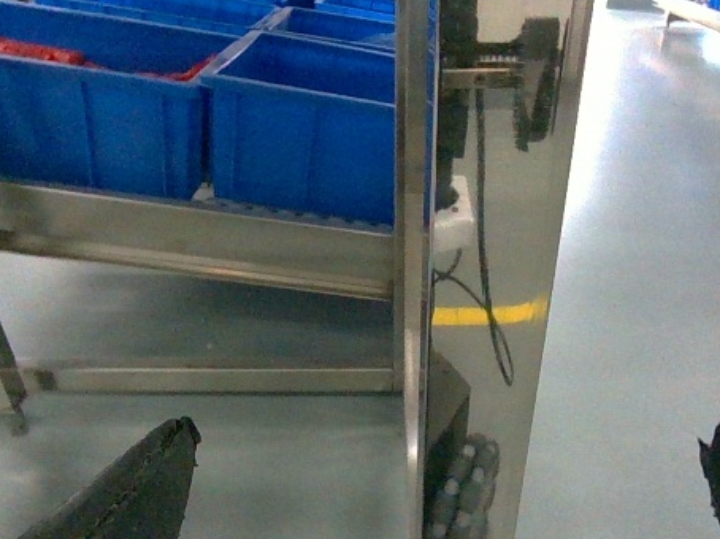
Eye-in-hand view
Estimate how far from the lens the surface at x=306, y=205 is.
0.90 m
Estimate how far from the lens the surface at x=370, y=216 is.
0.91 m
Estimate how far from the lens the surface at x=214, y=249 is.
0.87 m
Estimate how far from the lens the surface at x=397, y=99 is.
0.71 m
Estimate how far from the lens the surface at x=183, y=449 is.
0.10 m
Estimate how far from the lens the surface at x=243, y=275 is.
0.89 m
